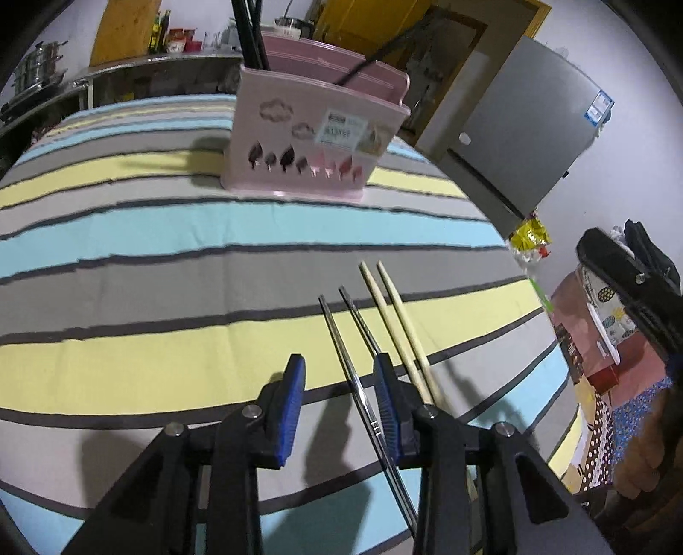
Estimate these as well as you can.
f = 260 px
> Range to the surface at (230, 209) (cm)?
18.5 cm
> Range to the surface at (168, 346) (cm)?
11.7 cm
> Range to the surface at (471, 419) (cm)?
15.7 cm
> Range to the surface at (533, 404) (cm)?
18.7 cm
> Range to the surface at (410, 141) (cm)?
285.2 cm
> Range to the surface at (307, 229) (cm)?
20.2 cm
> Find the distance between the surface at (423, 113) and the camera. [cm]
304.1 cm
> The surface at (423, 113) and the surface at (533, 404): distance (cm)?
409.5 cm
